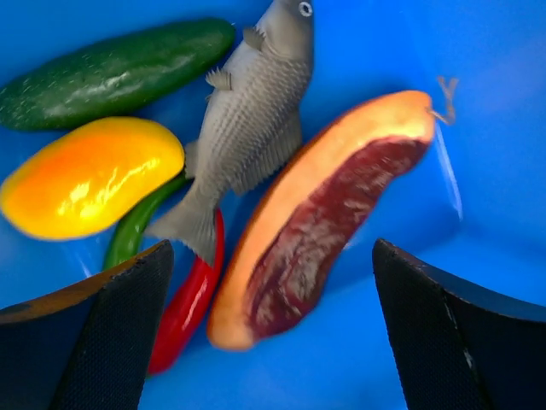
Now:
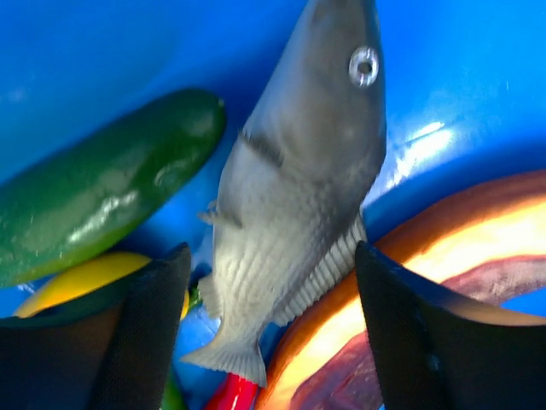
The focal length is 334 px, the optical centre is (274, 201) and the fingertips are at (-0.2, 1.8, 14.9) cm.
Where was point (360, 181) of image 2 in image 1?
[302, 71]
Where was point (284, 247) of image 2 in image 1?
[254, 107]
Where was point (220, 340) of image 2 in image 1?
[189, 198]
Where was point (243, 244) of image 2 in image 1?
[229, 104]
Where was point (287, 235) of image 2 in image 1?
[257, 97]
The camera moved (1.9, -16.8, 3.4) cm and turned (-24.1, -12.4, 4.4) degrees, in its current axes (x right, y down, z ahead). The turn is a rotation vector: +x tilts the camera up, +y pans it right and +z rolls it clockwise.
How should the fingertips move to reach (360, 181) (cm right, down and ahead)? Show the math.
Match in image 1: (302, 71)
Lens distortion: small
Corrected for the turn = (302, 71) rotated by (24.1, 12.4, -4.4) degrees = (380, -157)
Shift in y = -157 - 181 = -338 px
Pixels from centre = -157 - 201 = -358 px
Depth = (focal length * move down - pixels from centre * move ahead) / shift = (334 * (-16.8) - (-358) * 3.4) / (-338) = (-5611.2 - (-1217.2)) / (-338) = -4394 / (-338) = 13.0 cm
Right of the camera = (x - centre x) * depth / focal length = (360 - 274) * 13.0 / 334 = 3.3 cm
Down from the camera = (y - centre y) * depth / focal length = (181 - 201) * 13.0 / 334 = -0.8 cm
From the fingertips = (right, down, depth) - fingertips = (3.3, -0.8, 13.0) - (-0.2, 1.8, 14.9) = (3.5, -2.6, -1.9) cm
Between the fingers? no
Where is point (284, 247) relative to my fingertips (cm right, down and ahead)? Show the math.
Match in image 1: (254, 107)
Lens distortion: small
Corrected for the turn = (254, 107) rotated by (24.1, 12.4, -4.4) degrees = (316, -80)
Shift in y = -80 - 247 = -327 px
Pixels from centre = -80 - 201 = -281 px
Depth = (focal length * move down - pixels from centre * move ahead) / shift = (334 * (-16.8) - (-281) * 3.4) / (-327) = (-5611.2 - (-955.4)) / (-327) = -4655.8 / (-327) = 14.2 cm
Right of the camera = (x - centre x) * depth / focal length = (284 - 274) * 14.2 / 334 = 0.4 cm
Down from the camera = (y - centre y) * depth / focal length = (247 - 201) * 14.2 / 334 = 2.0 cm
From the fingertips = (right, down, depth) - fingertips = (0.4, 2.0, 14.2) - (-0.2, 1.8, 14.9) = (0.6, 0.2, -0.7) cm
Between the fingers? yes
